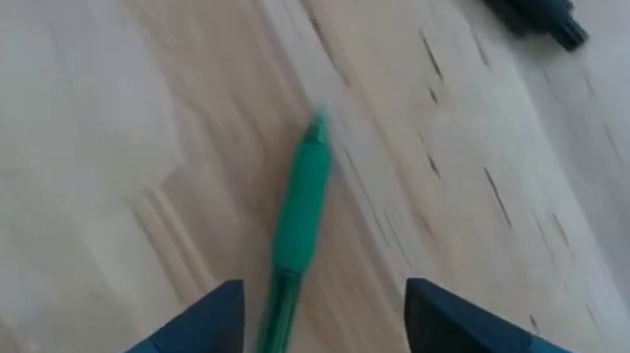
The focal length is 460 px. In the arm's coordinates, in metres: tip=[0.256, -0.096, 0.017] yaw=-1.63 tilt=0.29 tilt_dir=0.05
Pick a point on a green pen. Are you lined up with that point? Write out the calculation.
Green pen: at (295, 240)
Going straight down, the gripper lands at: (325, 275)
Gap right in the picture ≈ -0.009 m
Gap up in the picture ≈ 0.011 m
Picture right, in the arm's axes = (cos(yaw), sin(yaw)) = (cos(-1.63), sin(-1.63)) = (-0.059, -0.998)
Picture up, in the arm's axes = (-sin(yaw), cos(yaw)) = (0.998, -0.059)
Move = gap right · picture right + gap up · picture up = -0.009 · (-0.059, -0.998) + 0.011 · (0.998, -0.059) = (0.012, 0.008) m
Goal = tip + move = (0.256, -0.096) + (0.012, 0.008) = (0.268, -0.088) m
Length of the move = √(0.012² + 0.008²) = 0.014 m
Lined up (within 0.02 m)? 0.014 < 0.02, so yes
